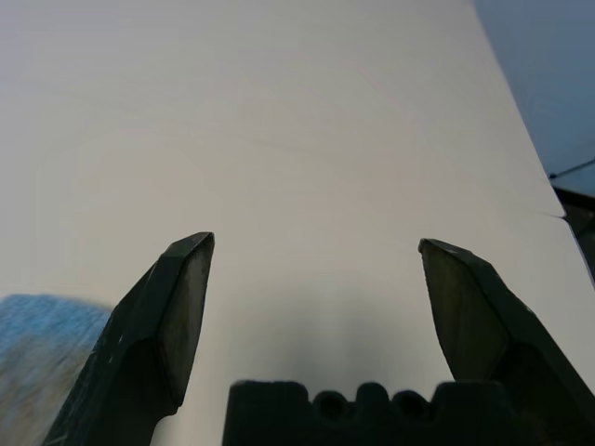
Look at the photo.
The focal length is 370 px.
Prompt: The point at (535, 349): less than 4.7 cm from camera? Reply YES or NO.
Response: NO.

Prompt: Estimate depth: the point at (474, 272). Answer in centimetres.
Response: 9.6 cm.

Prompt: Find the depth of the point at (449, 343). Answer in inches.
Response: 4.1 in.

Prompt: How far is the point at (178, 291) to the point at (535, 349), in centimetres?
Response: 7.7 cm.

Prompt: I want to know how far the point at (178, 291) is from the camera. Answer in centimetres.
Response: 8.1 cm.

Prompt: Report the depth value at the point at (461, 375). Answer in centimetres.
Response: 9.7 cm.

